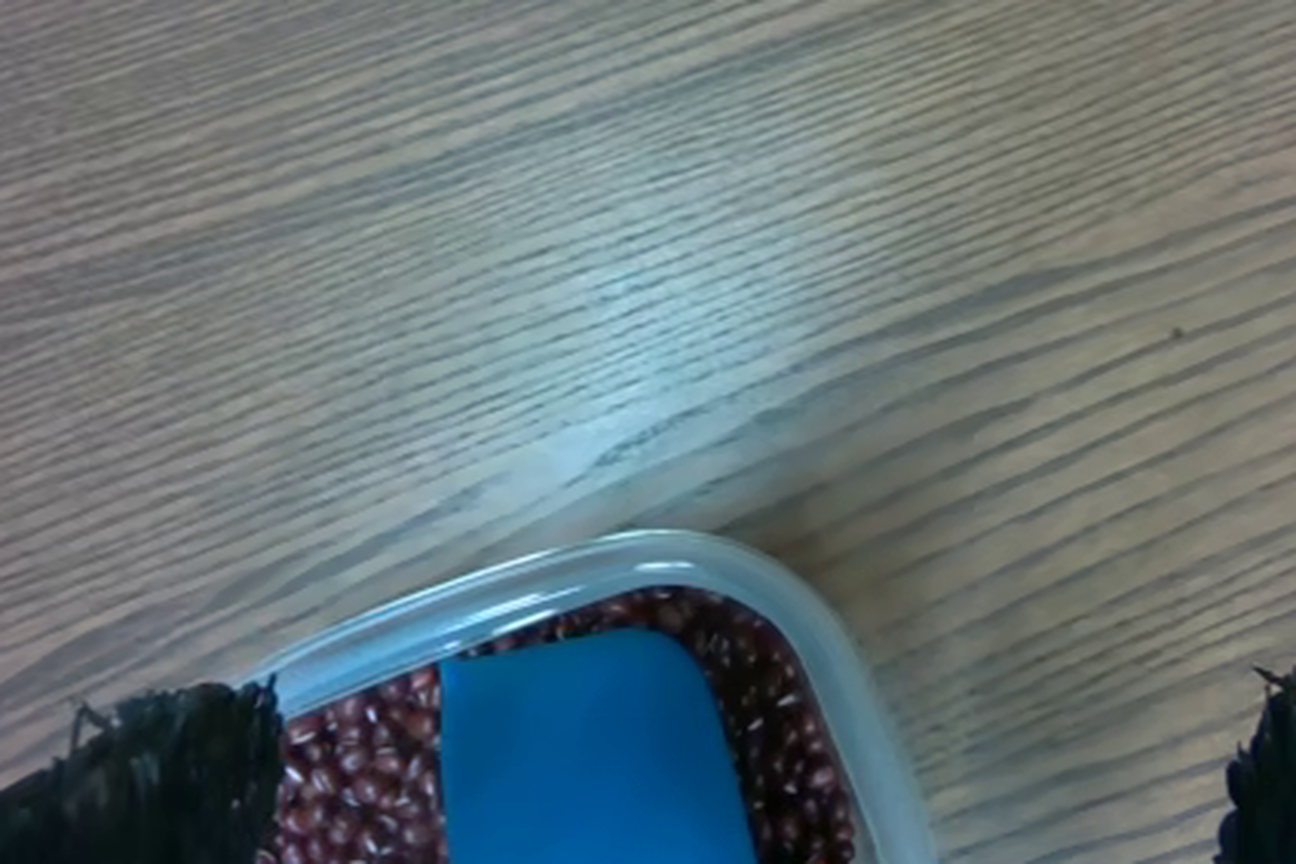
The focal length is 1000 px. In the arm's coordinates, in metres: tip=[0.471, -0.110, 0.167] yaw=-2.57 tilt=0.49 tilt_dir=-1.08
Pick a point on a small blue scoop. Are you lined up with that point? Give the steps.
Small blue scoop: pixel (598, 825)
Spot straight below the gripper: (750, 580)
Error right in the image ≈ -0.024 m
Error up in the image ≈ -0.034 m
Image right, in the arm's axes = (cos(yaw), sin(yaw)) = (cos(-2.57), sin(-2.57)) = (-0.841, -0.541)
Image up, in the arm's axes = (-sin(yaw), cos(yaw)) = (0.541, -0.841)
Move = error right · image right + error up · image up = -0.024 · (-0.841, -0.541) + (-0.034) · (0.541, -0.841) = (0.002, 0.042) m
Target = tip + move = (0.471, -0.110) + (0.002, 0.042) = (0.473, -0.068) m
Distance to move = √(0.002² + 0.042²) = 0.042 m
Lined up (within 0.02 m)? 0.042 ≥ 0.02, so no
